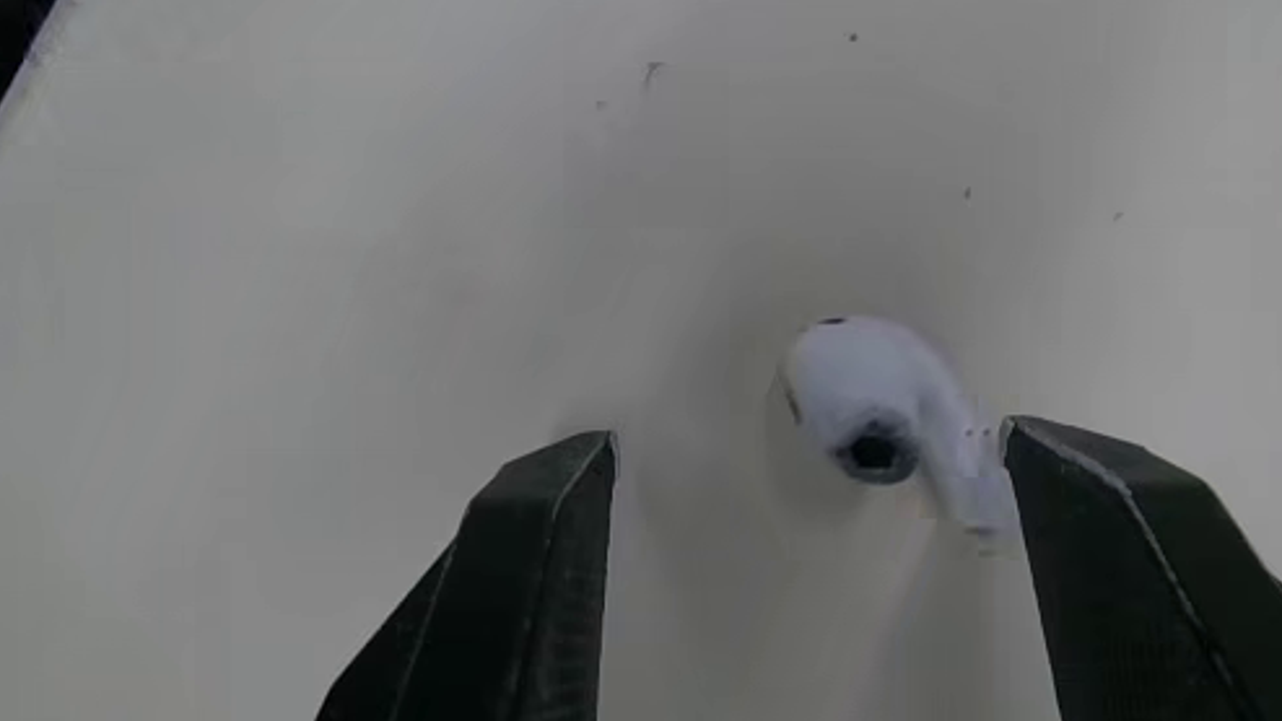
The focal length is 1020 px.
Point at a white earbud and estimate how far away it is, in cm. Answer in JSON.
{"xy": [870, 390], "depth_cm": 10.5}
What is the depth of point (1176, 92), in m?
0.112
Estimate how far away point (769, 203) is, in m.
0.111
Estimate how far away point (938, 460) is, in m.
0.111
